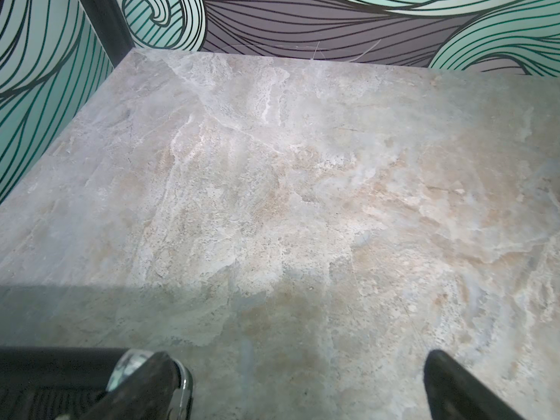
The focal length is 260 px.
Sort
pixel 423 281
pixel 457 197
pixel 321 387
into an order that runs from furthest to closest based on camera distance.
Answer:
pixel 457 197 > pixel 423 281 > pixel 321 387

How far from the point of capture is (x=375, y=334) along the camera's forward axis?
6.29 inches

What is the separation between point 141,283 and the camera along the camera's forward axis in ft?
0.60

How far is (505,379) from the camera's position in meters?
0.14

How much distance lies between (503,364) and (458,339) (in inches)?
1.07

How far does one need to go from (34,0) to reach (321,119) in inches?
12.55

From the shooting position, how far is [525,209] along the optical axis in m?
0.21

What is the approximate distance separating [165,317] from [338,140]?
21.2cm

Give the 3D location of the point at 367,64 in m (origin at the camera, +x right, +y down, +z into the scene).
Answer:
(0.122, -0.189, 0.352)

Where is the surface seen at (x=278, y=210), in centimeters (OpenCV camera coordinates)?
(0.0, 0.1, 21.7)

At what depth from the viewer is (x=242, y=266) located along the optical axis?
0.19 m

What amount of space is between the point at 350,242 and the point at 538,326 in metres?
0.13

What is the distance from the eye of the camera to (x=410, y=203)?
0.22m

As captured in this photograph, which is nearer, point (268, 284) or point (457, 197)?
point (268, 284)

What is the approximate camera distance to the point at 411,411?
0.14 meters

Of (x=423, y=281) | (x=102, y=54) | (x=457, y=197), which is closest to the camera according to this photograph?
(x=423, y=281)

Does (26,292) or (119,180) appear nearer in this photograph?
(26,292)

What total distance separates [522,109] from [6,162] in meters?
0.57

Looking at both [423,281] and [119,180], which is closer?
[423,281]

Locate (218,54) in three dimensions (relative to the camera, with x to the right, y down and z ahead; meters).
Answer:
(-0.084, -0.203, 0.370)

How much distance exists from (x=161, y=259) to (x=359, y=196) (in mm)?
167

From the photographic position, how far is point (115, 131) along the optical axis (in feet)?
0.91

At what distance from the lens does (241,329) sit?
164 mm
